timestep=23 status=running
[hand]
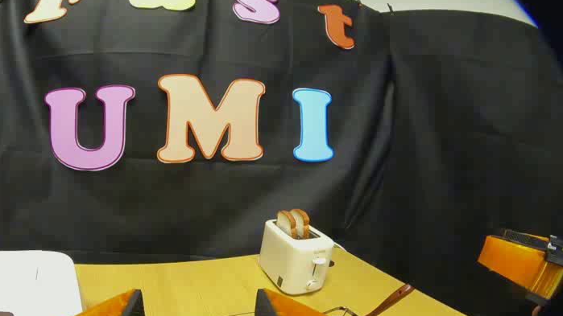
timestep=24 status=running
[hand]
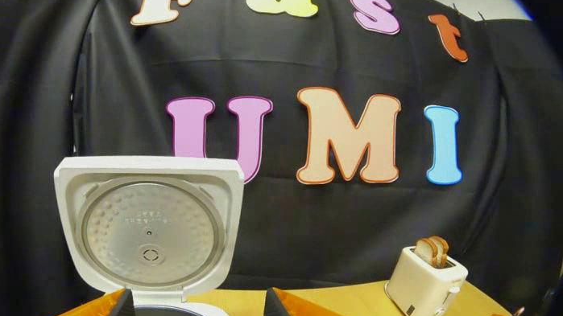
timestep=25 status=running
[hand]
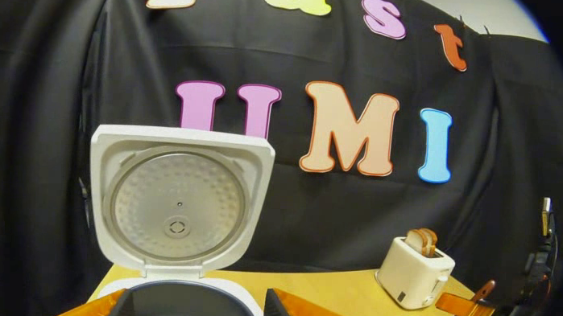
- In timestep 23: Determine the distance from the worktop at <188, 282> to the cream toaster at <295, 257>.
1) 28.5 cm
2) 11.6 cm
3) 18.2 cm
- 1)
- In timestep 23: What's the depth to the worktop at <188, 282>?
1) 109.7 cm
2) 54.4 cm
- 2)
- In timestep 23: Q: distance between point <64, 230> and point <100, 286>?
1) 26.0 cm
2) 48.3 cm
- 1)
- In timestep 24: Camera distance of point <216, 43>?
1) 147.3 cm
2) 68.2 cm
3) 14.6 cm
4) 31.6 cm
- 2)
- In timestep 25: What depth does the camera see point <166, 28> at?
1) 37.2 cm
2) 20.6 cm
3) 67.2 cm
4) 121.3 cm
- 3)
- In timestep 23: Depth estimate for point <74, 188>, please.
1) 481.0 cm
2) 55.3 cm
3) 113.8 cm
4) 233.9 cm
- 2)
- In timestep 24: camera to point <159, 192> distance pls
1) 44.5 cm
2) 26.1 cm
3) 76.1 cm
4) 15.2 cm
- 2)
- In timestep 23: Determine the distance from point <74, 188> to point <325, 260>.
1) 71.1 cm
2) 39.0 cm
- 1)
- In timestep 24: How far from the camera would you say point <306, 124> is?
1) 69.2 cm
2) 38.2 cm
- 1)
